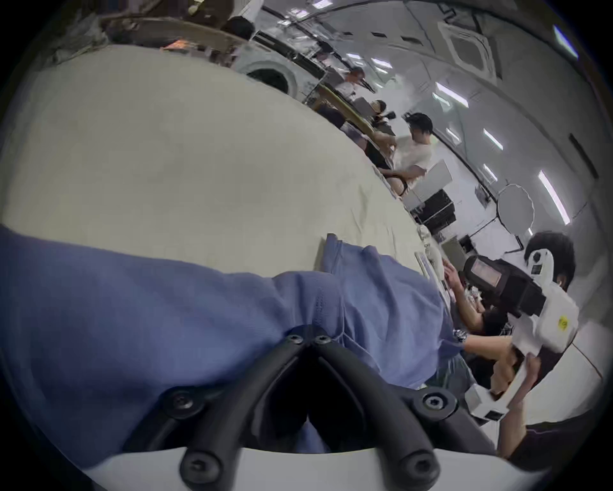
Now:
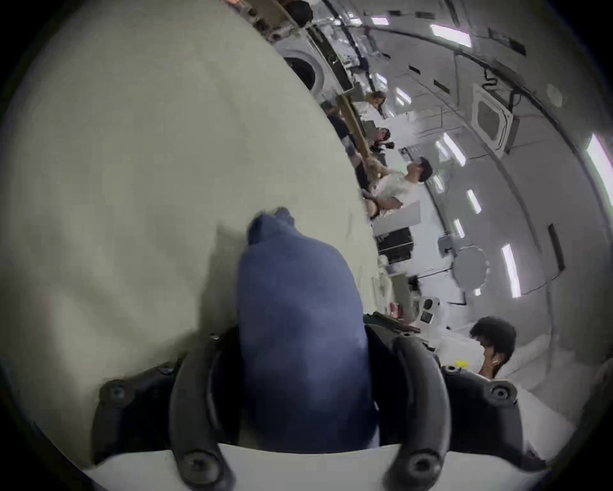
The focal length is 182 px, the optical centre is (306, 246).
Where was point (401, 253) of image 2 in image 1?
[444, 218]
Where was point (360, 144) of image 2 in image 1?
[361, 125]
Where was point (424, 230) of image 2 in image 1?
[458, 186]
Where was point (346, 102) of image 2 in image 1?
[328, 90]
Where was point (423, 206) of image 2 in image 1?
[449, 163]
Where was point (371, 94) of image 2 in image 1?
[350, 74]
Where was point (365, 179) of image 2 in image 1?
[379, 157]
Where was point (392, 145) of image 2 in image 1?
[393, 114]
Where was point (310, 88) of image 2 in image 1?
[287, 91]
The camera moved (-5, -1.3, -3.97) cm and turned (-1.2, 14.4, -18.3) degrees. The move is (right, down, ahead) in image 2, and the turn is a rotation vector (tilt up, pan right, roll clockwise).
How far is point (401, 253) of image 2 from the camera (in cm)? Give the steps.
In image 1: (444, 218)
Lens distortion: too large to triangulate
Depth ≈ 541.5 cm
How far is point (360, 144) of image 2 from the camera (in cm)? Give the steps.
In image 1: (361, 125)
Lens distortion: too large to triangulate
Depth ≈ 143.4 cm
